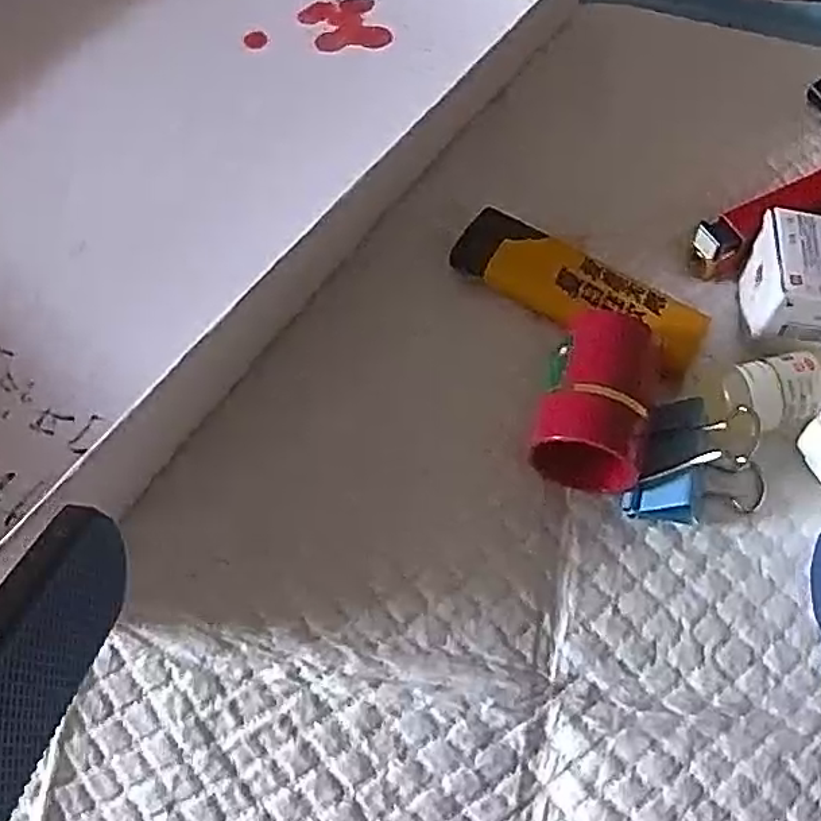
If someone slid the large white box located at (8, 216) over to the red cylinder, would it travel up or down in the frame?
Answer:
Down
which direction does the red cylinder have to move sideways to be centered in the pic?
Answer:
Left
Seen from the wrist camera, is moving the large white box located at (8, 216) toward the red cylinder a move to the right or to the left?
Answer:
Right
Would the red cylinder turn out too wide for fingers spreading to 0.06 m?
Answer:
No
